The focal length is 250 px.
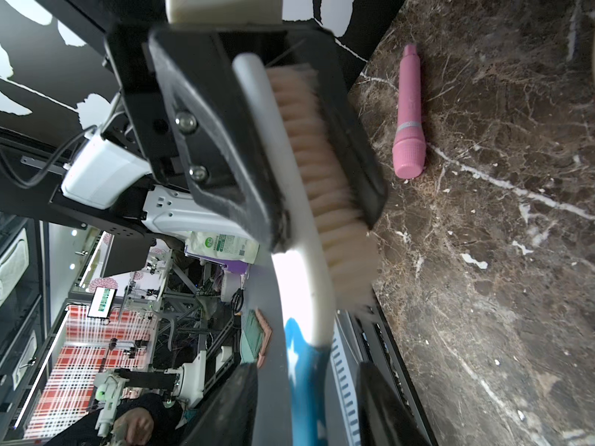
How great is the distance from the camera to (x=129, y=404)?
923 millimetres

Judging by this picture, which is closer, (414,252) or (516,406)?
(516,406)

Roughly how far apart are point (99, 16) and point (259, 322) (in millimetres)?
629

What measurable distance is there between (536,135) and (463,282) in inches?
6.40

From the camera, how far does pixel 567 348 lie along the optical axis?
0.20 meters

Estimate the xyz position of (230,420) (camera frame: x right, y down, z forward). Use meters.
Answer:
(-0.018, 0.051, 0.068)

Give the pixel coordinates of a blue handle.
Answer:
[304,387]

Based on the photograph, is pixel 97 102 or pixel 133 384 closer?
pixel 97 102

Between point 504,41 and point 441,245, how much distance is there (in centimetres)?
25.2

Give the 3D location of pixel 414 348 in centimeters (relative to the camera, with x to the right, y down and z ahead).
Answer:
(14.7, 14.7, 30.7)

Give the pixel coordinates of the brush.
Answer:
(299, 278)

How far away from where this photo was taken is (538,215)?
0.784 feet

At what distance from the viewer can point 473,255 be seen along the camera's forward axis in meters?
0.28

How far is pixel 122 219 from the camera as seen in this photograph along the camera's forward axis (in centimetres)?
37.7

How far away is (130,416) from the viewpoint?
86.8 centimetres

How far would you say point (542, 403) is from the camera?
0.20 metres

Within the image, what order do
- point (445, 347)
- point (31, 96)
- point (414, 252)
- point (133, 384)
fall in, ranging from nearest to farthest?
1. point (445, 347)
2. point (414, 252)
3. point (31, 96)
4. point (133, 384)

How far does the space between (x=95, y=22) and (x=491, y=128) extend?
376 mm

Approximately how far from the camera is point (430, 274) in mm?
316
